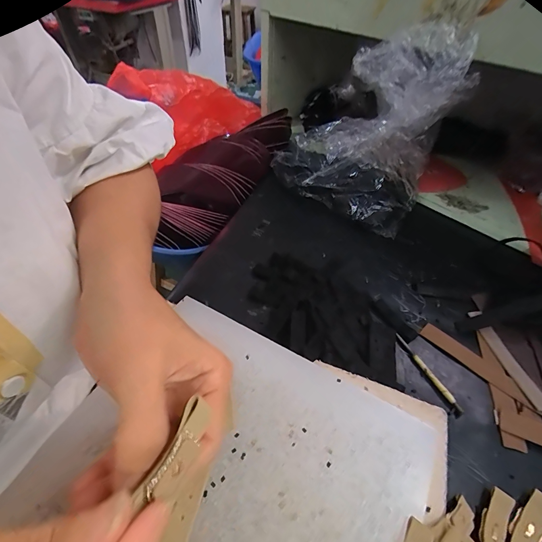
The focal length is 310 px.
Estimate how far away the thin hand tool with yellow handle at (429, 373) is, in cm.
32.7
